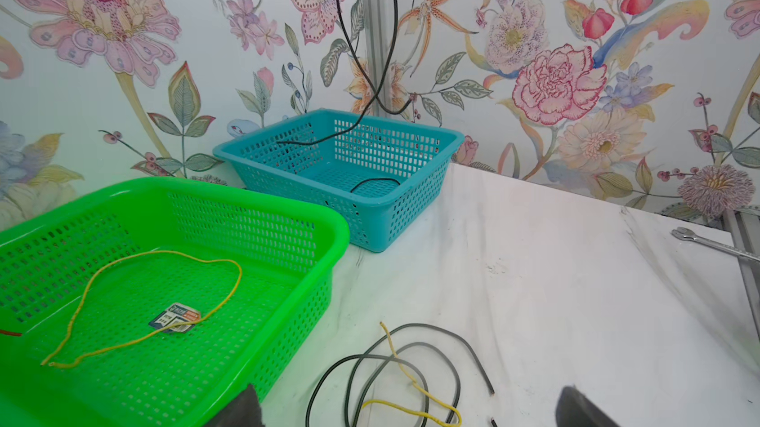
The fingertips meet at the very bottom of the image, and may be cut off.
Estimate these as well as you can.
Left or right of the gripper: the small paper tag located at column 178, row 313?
left
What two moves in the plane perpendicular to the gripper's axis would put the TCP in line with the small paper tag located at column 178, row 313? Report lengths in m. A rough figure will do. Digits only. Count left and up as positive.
+0.27, -0.15
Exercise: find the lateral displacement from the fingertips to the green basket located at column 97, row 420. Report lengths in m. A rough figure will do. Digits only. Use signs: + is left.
+0.27
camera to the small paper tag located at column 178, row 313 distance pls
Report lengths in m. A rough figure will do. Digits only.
0.35
